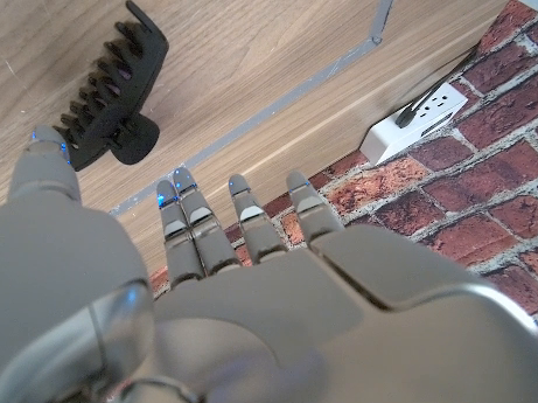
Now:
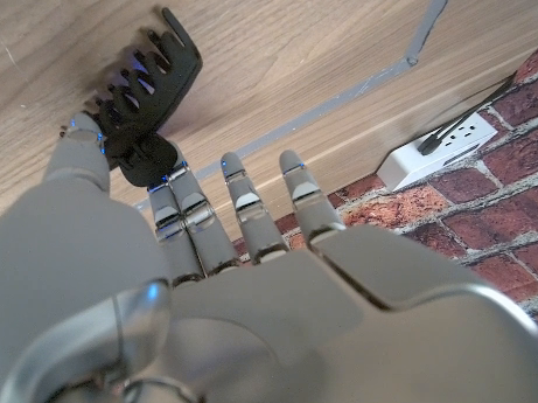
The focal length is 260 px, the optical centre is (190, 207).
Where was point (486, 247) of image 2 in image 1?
[463, 208]
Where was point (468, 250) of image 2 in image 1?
[447, 213]
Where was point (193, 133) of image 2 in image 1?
[178, 124]
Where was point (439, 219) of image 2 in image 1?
[420, 186]
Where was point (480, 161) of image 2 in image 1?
[455, 129]
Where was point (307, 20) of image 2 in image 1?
[272, 12]
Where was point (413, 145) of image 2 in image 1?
[391, 119]
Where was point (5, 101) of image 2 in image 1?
[7, 108]
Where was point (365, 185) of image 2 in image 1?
[349, 161]
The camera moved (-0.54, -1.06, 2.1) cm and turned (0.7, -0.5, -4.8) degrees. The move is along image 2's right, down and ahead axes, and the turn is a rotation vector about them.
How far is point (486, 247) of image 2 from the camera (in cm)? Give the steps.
Same point in image 1: (463, 208)
Lens distortion: small
Corrected for the turn = (463, 208) rotated by (-0.7, 0.5, 4.8) degrees = (467, 234)
Shift in x = 467 - 486 = -19 px
Pixels from centre = 467 - 190 = 277 px
Depth = (focal length * move right - pixels from centre * move ahead) / shift = (260 * (-0.54) - 277 * 2.1) / (-19) = (-140.4 - 581.7) / (-19) = -722.1 / (-19) = 38.0 cm
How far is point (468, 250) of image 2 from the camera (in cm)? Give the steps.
Same point in image 1: (447, 213)
Lens distortion: small
Corrected for the turn = (447, 213) rotated by (-0.7, 0.5, 4.8) degrees = (450, 238)
Shift in x = 450 - 468 = -18 px
Pixels from centre = 450 - 190 = 260 px
Depth = (focal length * move right - pixels from centre * move ahead) / shift = (260 * (-0.54) - 260 * 2.1) / (-18) = (-140.4 - 546) / (-18) = -686.4 / (-18) = 38.1 cm
